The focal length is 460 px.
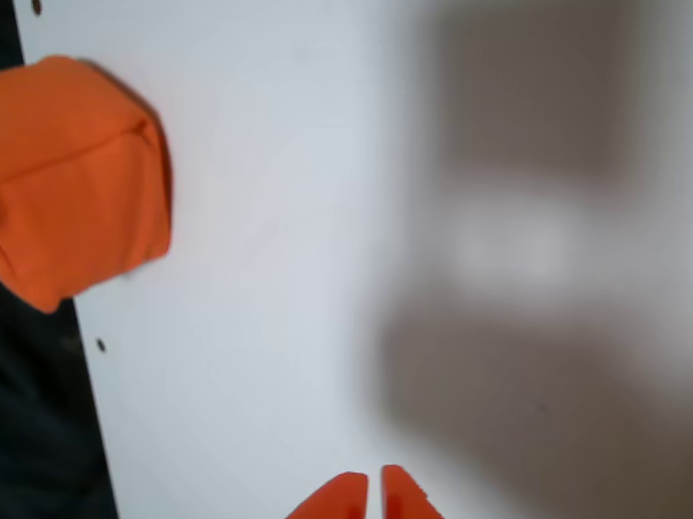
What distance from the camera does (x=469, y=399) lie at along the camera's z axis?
0.114 m

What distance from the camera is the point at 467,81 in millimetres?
89

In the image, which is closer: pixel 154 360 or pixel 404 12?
pixel 404 12

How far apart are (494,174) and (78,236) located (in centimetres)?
12.1

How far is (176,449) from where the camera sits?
0.696ft

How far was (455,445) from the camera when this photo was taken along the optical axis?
12.1 centimetres

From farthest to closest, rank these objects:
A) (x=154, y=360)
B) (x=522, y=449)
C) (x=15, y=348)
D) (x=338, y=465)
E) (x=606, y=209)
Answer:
1. (x=15, y=348)
2. (x=154, y=360)
3. (x=338, y=465)
4. (x=522, y=449)
5. (x=606, y=209)

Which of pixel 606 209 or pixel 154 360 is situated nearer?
pixel 606 209

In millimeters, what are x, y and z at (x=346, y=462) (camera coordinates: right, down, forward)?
(0, 64, 147)

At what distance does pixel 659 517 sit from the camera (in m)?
0.098

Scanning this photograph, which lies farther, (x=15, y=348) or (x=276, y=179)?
(x=15, y=348)

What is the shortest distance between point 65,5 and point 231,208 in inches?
3.65

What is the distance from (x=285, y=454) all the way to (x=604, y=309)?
118mm

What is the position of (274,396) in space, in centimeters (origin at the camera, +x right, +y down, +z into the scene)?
(-2.4, 4.6, 15.6)

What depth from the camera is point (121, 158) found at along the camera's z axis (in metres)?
0.138

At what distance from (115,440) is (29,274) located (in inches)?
5.99

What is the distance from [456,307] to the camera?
0.107m

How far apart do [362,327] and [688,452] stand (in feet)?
0.244

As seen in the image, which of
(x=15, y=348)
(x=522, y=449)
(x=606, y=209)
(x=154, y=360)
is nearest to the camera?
(x=606, y=209)

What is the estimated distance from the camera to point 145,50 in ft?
0.448

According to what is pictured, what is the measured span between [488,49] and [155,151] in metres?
0.105

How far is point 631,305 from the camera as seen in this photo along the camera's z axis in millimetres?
87

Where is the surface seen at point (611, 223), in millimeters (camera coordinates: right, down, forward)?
(49, -7, 84)
